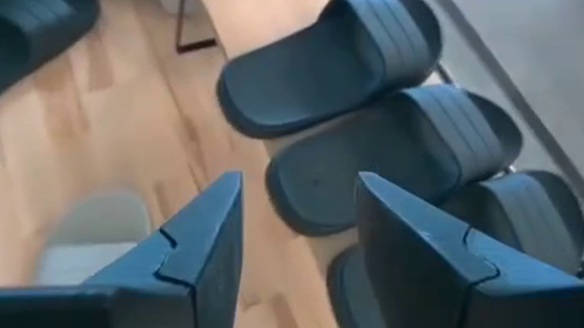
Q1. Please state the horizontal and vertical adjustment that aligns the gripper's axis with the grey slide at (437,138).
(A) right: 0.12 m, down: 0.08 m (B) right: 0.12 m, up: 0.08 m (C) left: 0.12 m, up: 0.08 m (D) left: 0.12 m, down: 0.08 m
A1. A

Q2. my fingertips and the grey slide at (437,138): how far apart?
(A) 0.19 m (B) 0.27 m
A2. B

